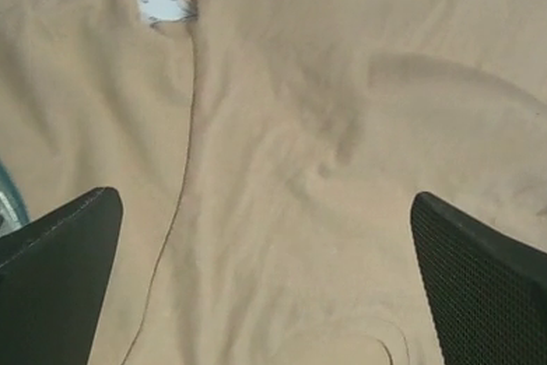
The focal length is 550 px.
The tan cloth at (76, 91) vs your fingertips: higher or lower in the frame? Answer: Higher.
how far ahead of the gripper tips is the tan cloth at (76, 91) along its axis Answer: About 9.5 centimetres.
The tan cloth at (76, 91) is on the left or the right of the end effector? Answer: Left.
